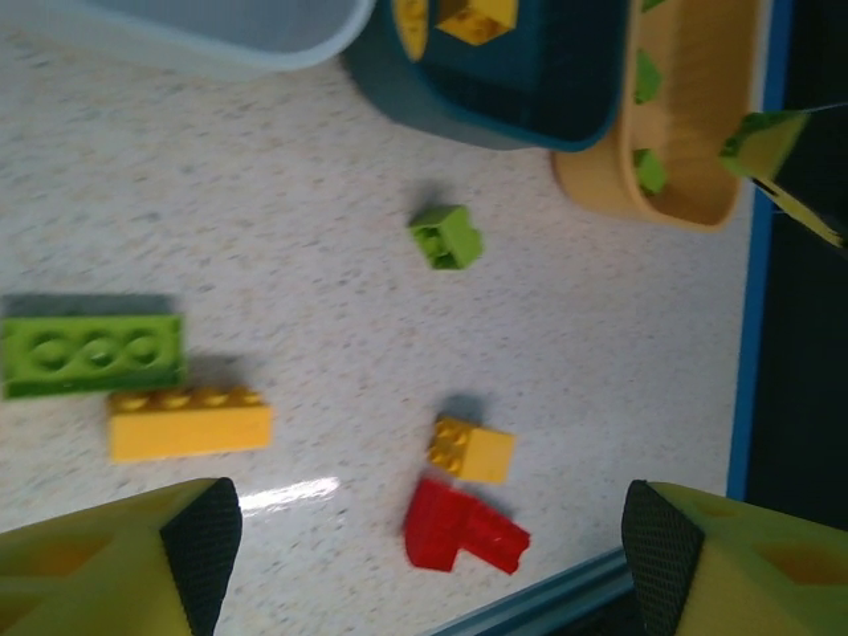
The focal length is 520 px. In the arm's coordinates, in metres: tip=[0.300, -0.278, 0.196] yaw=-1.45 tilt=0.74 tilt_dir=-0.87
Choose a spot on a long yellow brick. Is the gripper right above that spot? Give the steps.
Long yellow brick: at (188, 424)
Where the gripper would land: (193, 362)
Error right in the image ≈ -0.010 m
Error up in the image ≈ -0.021 m
Image right, in the arm's axes = (cos(yaw), sin(yaw)) = (cos(-1.45), sin(-1.45)) = (0.121, -0.993)
Image up, in the arm's axes = (-sin(yaw), cos(yaw)) = (0.993, 0.121)
Move = error right × image right + error up × image up = -0.010 × (0.121, -0.993) + (-0.021) × (0.993, 0.121) = (-0.022, 0.007) m
Goal = tip + move = (0.300, -0.278) + (-0.022, 0.007) = (0.278, -0.271) m
Length of the move = √((-0.022)² + 0.007²) = 0.023 m
Lined up (within 0.02 m)? 0.023 ≥ 0.02, so no
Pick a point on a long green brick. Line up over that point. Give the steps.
Long green brick: at (90, 353)
Where the gripper would land: (193, 362)
Error right in the image ≈ -0.041 m
Error up in the image ≈ 0.010 m
Image right, in the arm's axes = (cos(yaw), sin(yaw)) = (cos(-1.45), sin(-1.45)) = (0.121, -0.993)
Image up, in the arm's axes = (-sin(yaw), cos(yaw)) = (0.993, 0.121)
Move = error right × image right + error up × image up = -0.041 × (0.121, -0.993) + 0.010 × (0.993, 0.121) = (0.005, 0.042) m
Goal = tip + move = (0.300, -0.278) + (0.005, 0.042) = (0.305, -0.236) m
Length of the move = √(0.005² + 0.042²) = 0.042 m
Lined up before the move (within 0.02 m)? 0.042 ≥ 0.02, so no
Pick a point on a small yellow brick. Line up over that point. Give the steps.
Small yellow brick: at (472, 447)
Where the gripper would land: (193, 362)
Error right in the image ≈ 0.145 m
Error up in the image ≈ -0.062 m
Image right, in the arm's axes = (cos(yaw), sin(yaw)) = (cos(-1.45), sin(-1.45)) = (0.121, -0.993)
Image up, in the arm's axes = (-sin(yaw), cos(yaw)) = (0.993, 0.121)
Move = error right × image right + error up × image up = 0.145 × (0.121, -0.993) + (-0.062) × (0.993, 0.121) = (-0.044, -0.151) m
Goal = tip + move = (0.300, -0.278) + (-0.044, -0.151) = (0.256, -0.429) m
Length of the move = √((-0.044)² + (-0.151)²) = 0.157 m
Lined up before the move (within 0.02 m)? 0.157 ≥ 0.02, so no
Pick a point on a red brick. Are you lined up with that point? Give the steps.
Red brick: at (472, 529)
Where the gripper would land: (193, 362)
Error right in the image ≈ 0.156 m
Error up in the image ≈ -0.122 m
Image right, in the arm's axes = (cos(yaw), sin(yaw)) = (cos(-1.45), sin(-1.45)) = (0.121, -0.993)
Image up, in the arm's axes = (-sin(yaw), cos(yaw)) = (0.993, 0.121)
Move = error right × image right + error up × image up = 0.156 × (0.121, -0.993) + (-0.122) × (0.993, 0.121) = (-0.102, -0.170) m
Goal = tip + move = (0.300, -0.278) + (-0.102, -0.170) = (0.198, -0.448) m
Length of the move = √((-0.102)² + (-0.170)²) = 0.198 m
Lined up (within 0.02 m)? 0.198 ≥ 0.02, so no
